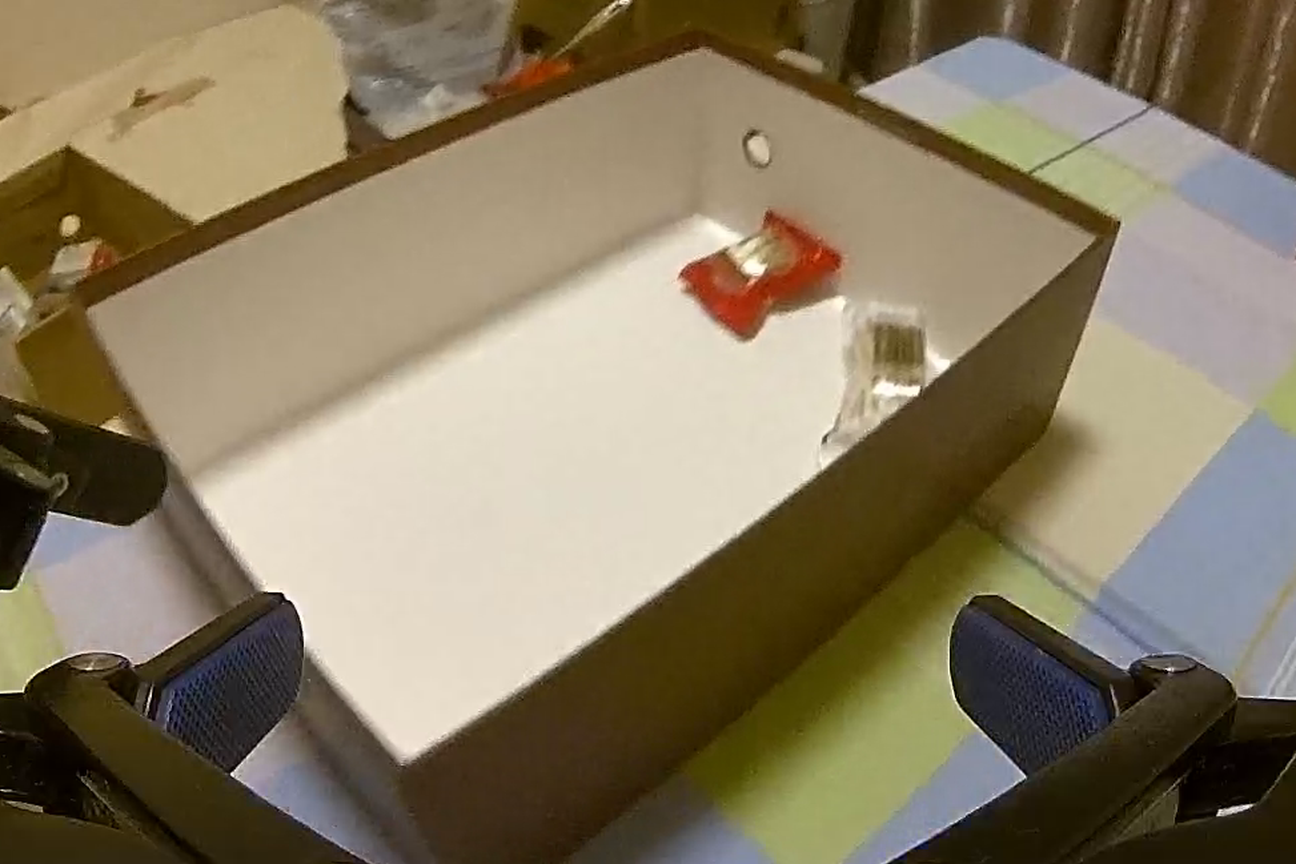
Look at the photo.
red snack packet pixel: 759,270
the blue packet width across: not in view
